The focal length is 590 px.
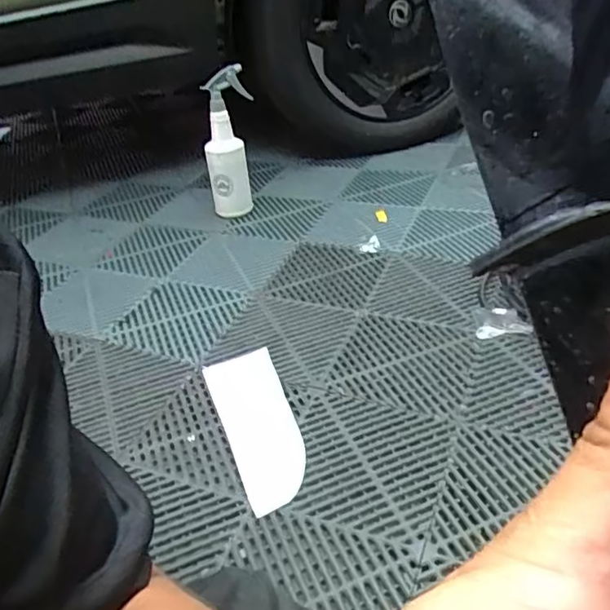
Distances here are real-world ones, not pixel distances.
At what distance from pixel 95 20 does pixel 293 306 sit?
1.008 metres

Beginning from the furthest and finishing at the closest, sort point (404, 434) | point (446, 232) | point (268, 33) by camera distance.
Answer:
1. point (268, 33)
2. point (446, 232)
3. point (404, 434)

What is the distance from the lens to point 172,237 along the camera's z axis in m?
1.283

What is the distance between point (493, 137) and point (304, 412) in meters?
0.654

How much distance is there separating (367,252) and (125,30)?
0.885 m

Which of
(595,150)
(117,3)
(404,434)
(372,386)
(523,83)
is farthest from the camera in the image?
(117,3)

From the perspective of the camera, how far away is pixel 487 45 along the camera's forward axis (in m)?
0.176

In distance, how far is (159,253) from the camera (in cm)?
125.9

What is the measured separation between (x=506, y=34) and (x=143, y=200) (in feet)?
4.506

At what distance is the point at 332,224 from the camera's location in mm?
1268

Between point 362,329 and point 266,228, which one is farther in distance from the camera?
point 266,228

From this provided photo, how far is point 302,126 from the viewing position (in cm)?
152.3

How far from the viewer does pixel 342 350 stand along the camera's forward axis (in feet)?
2.957

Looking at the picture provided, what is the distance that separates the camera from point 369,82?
1472mm

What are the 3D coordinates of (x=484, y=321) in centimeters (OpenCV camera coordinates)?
(27.6, 2.6, 91.4)

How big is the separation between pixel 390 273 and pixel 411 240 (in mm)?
124

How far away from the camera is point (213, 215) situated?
1320 mm

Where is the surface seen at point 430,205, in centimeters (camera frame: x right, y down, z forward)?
(26.7, -21.3, 126.4)

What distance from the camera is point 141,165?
84.08 inches

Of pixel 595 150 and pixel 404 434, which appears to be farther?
pixel 404 434

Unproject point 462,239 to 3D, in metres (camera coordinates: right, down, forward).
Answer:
(0.307, -0.128, 1.151)

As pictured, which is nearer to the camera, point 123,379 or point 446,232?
point 123,379

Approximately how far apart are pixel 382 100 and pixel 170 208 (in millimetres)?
598
